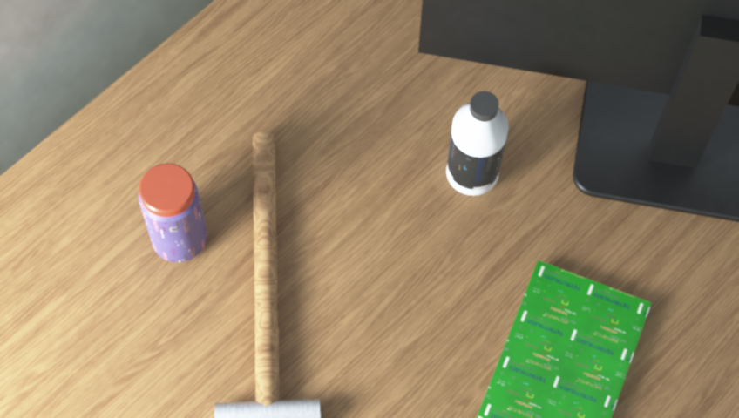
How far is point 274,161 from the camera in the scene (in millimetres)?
1652

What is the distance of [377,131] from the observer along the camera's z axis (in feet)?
5.533

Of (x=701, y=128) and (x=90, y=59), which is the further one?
(x=90, y=59)

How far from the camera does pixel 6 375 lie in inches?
61.25

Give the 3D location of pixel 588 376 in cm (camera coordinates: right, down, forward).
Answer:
(23.4, 17.9, 155.1)

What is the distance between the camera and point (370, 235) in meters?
1.630

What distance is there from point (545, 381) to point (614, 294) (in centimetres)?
12.9

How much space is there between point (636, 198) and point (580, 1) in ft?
0.950

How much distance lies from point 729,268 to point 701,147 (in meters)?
0.139

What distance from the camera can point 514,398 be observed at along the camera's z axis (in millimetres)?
1539

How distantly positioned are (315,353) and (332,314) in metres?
0.049

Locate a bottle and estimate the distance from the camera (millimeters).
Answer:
(477, 144), 1548 millimeters

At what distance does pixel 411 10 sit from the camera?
175.7 centimetres

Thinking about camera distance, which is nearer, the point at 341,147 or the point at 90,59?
the point at 341,147

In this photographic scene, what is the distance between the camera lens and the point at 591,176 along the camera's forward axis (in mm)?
1654

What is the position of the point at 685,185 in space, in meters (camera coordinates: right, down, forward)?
(0.359, -0.026, 1.650)

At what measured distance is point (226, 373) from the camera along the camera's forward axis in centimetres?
156.0

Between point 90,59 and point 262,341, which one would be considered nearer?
point 262,341
